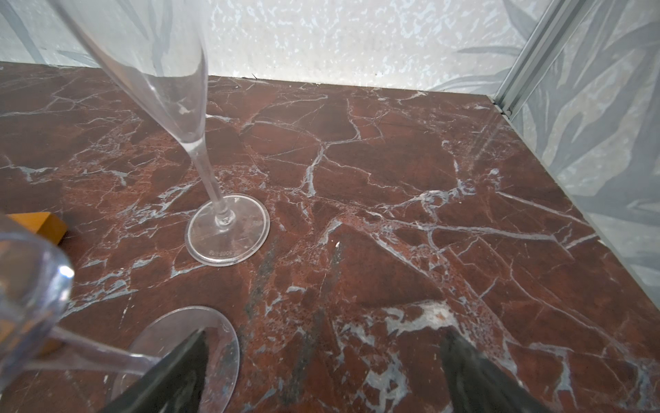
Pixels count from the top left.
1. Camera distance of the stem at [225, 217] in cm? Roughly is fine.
around 20 cm
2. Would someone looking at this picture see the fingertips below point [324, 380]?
no
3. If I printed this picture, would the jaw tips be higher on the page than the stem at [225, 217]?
no
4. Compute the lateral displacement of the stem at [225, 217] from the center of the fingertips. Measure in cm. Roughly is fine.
left: 8 cm
